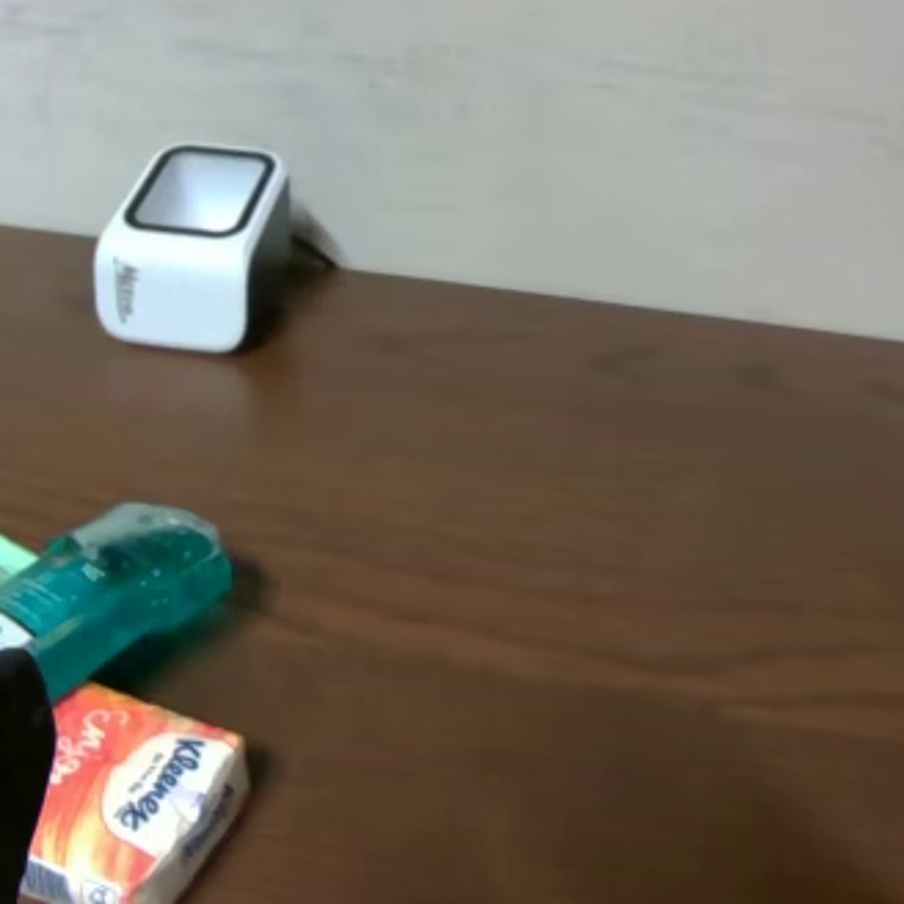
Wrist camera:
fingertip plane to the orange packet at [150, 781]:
10.4 centimeters
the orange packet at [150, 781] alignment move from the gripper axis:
9.4 centimeters left / 12.2 centimeters down
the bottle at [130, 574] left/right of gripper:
left
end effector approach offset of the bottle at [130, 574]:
16.9 centimeters
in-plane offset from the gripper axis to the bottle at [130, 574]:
11.9 centimeters left / 10.0 centimeters down
